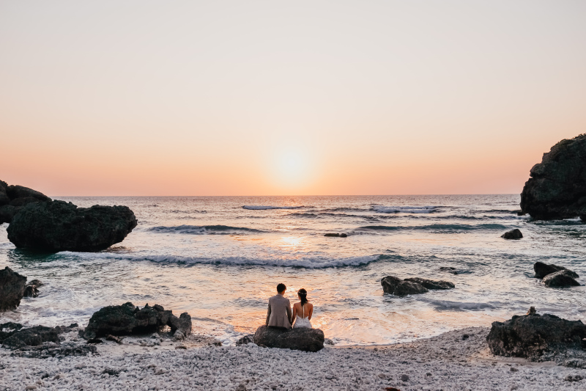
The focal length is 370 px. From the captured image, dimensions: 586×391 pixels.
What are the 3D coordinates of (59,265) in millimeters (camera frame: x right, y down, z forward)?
(-13191, 3935, 21000)

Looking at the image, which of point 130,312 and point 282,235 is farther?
point 282,235

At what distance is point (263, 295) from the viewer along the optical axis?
15109 millimetres

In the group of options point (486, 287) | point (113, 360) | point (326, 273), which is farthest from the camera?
point (326, 273)

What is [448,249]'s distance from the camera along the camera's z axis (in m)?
27.5

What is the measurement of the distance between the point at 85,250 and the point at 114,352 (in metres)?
20.0

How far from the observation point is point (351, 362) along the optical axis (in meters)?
7.63

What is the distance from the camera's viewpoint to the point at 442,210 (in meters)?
73.5

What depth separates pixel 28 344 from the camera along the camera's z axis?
8.23 meters

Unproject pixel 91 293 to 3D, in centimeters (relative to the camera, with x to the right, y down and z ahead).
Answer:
(-817, 394, 1504)

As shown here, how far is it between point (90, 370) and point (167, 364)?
1.33 meters

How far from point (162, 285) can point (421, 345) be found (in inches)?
453

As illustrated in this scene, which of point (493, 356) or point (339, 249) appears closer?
point (493, 356)

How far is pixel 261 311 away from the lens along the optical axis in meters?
12.9

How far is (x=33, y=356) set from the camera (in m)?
7.47

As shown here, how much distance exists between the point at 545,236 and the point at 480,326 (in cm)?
2794

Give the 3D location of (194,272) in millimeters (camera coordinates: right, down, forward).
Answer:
(-5247, 4096, 19781)

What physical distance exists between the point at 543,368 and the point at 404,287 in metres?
7.70

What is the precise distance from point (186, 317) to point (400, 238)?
92.2 feet

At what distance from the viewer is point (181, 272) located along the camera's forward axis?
19.8 meters

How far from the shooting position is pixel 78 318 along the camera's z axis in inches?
456

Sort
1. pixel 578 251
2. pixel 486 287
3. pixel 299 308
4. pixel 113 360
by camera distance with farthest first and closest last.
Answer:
pixel 578 251
pixel 486 287
pixel 299 308
pixel 113 360

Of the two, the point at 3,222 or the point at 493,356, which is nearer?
the point at 493,356
